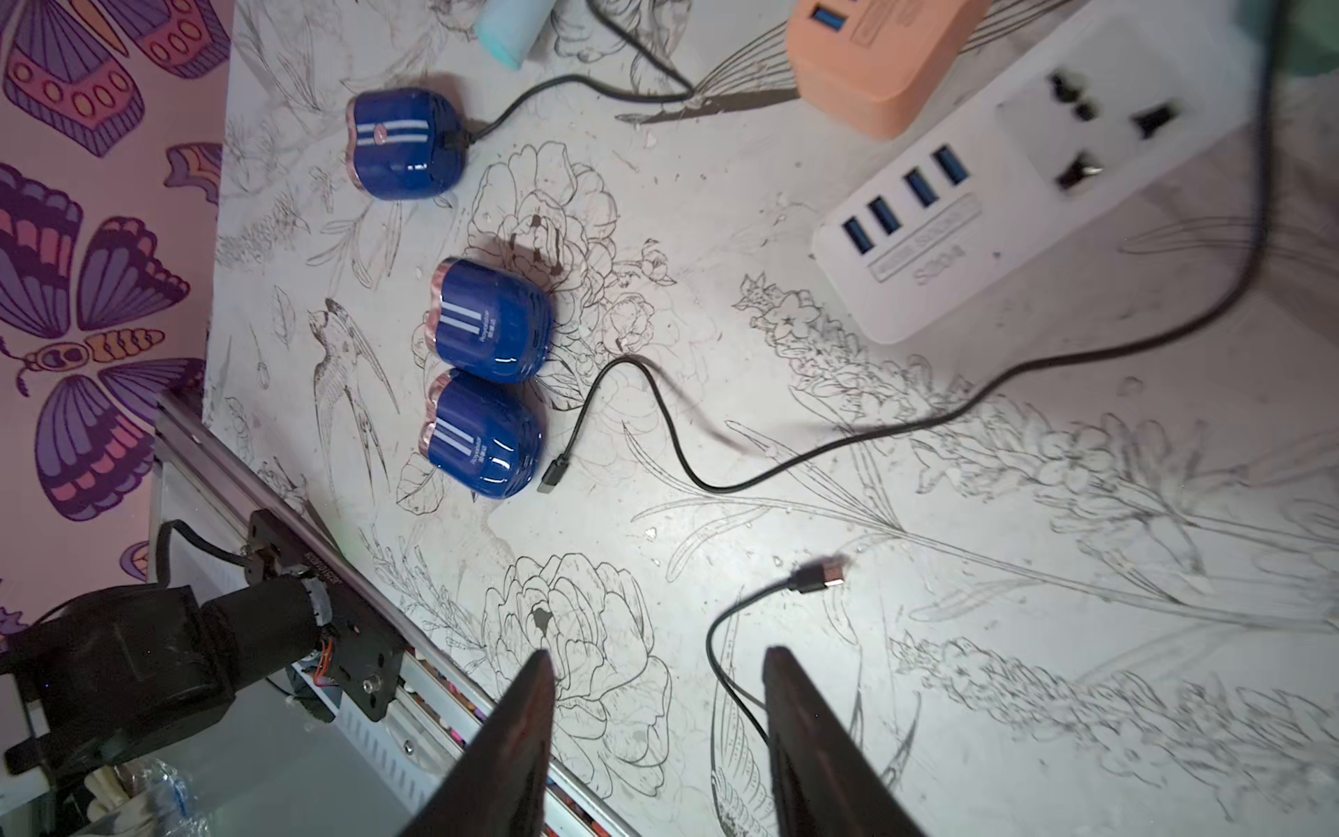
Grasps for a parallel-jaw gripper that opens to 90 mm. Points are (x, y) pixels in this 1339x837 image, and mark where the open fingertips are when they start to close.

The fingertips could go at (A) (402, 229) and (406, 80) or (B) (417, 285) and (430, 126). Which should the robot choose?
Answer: A

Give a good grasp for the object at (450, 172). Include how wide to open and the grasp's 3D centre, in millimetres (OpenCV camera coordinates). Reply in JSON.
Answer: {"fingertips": [[425, 82], [425, 222]], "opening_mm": 75, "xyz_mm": [-139, -144, 282]}

